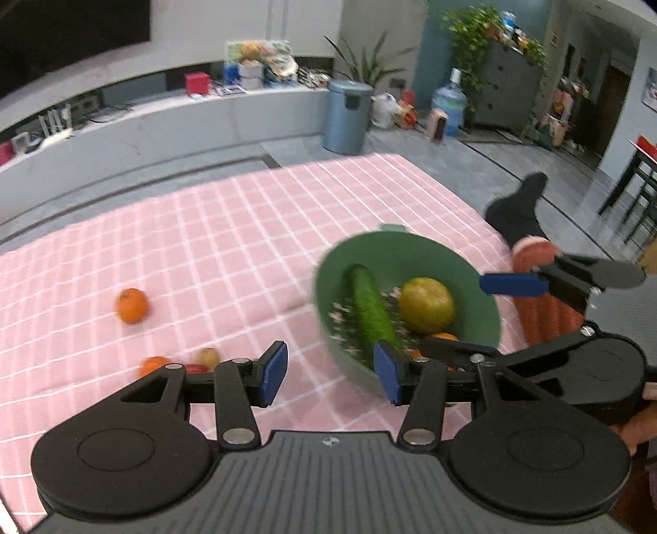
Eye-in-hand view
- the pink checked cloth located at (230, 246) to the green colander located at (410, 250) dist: 24.7 centimeters
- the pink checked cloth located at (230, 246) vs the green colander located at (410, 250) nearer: the green colander
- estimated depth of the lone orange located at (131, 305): 29.8 centimeters
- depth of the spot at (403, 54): 186.6 centimeters
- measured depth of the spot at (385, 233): 34.6 centimeters
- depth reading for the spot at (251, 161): 148.3 centimeters
